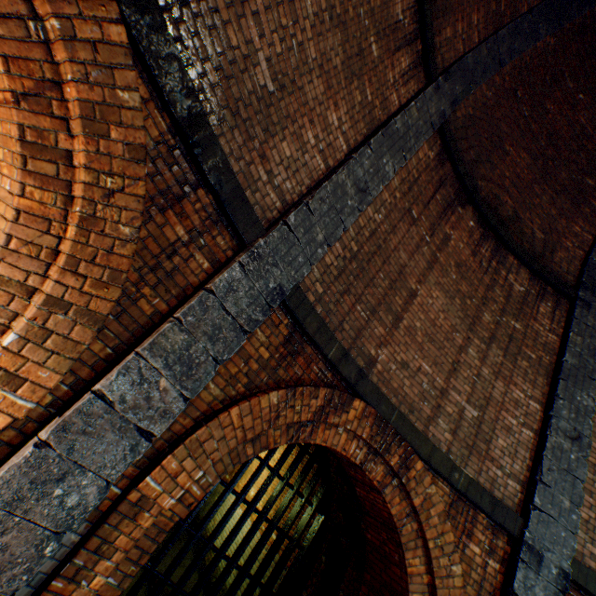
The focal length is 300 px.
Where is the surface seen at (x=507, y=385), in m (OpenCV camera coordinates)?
(3.72, 1.54, 5.28)

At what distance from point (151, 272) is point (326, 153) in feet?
8.64

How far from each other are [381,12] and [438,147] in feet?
8.35

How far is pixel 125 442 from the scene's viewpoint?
231cm

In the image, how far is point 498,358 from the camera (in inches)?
215

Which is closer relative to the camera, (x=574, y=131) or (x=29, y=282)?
(x=29, y=282)

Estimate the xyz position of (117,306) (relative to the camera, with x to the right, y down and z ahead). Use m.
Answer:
(-1.43, 0.07, 2.37)

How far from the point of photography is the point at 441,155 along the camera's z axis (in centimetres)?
591

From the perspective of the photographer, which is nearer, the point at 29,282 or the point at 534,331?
the point at 29,282

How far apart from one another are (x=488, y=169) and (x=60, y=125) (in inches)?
312

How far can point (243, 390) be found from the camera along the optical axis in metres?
3.19

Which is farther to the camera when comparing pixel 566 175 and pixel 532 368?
pixel 566 175

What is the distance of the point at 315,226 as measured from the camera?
3.52m

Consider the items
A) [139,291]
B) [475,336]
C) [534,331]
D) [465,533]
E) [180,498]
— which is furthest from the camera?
[534,331]

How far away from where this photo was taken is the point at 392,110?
4.74 metres

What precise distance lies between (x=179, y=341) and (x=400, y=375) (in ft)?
11.0

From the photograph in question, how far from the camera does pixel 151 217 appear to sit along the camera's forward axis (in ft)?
8.00

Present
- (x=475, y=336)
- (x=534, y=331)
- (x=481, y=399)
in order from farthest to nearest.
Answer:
(x=534, y=331), (x=475, y=336), (x=481, y=399)

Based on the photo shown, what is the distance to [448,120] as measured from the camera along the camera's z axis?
19.8ft

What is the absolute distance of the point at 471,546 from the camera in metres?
4.08

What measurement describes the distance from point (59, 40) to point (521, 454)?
7.10 metres

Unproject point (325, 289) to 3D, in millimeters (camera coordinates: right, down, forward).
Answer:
(363, -117, 3941)

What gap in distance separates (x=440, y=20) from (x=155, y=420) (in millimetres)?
7587
